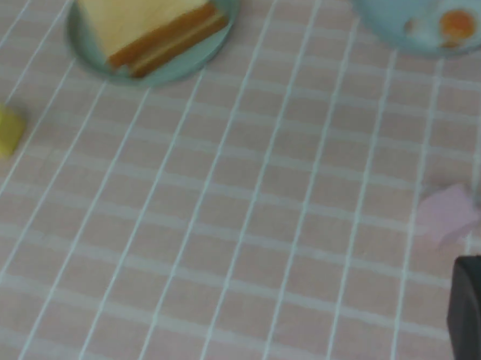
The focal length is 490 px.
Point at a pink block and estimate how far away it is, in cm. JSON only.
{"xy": [449, 215], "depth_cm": 39.4}
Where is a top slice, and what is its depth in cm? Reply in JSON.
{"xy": [142, 5], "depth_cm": 50.4}
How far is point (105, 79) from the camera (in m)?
0.523
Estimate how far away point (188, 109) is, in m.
0.499
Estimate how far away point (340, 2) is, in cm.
55.0
